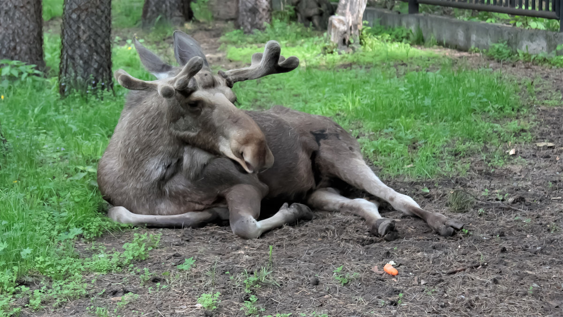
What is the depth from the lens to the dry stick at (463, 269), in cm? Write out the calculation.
Edge pixels: (445, 273), (485, 262)
Physical size across the view ≈ 28.7 cm
Size in pixels = √((485 − 445)² + (273 − 262)²) = 41 px
Focal length ≈ 620 px
Depth = focal length × physical size ÷ size in pixels = 620 × 28.7 ÷ 41 = 434.0 cm
